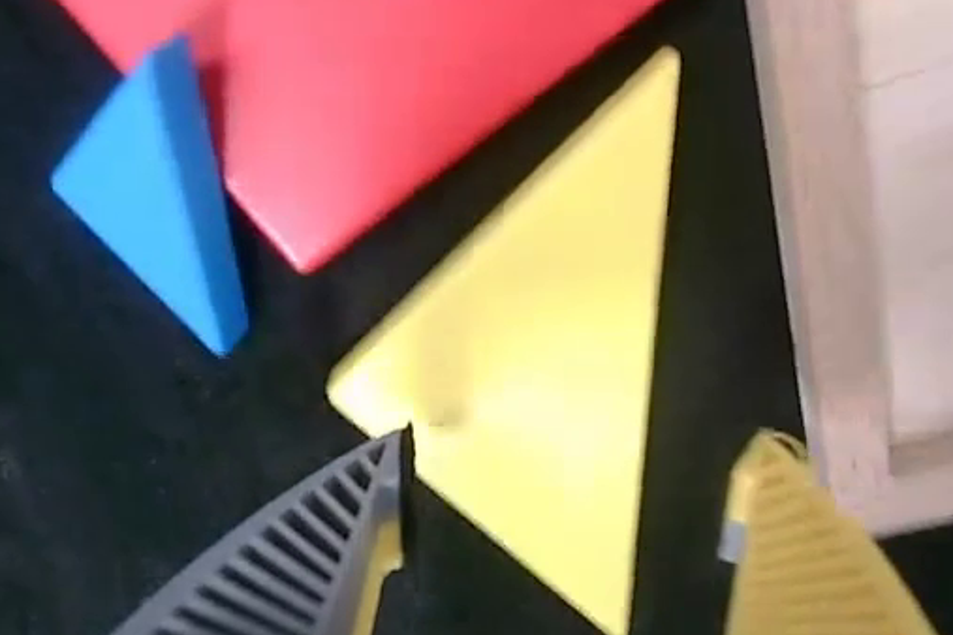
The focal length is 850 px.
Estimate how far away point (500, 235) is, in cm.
12.0
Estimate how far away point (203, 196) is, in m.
0.115
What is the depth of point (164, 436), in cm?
14.2
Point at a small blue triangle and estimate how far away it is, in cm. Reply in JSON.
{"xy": [155, 196], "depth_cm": 11.2}
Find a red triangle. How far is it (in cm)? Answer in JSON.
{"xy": [344, 36], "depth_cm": 10.9}
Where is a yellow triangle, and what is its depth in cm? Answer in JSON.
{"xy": [529, 374], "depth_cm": 12.9}
